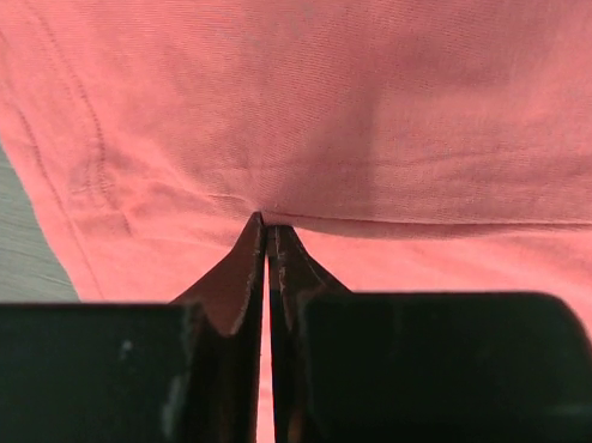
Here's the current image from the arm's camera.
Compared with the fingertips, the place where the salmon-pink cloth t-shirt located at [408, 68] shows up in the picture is higher.
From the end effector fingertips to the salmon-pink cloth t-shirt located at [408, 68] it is 63 millimetres.
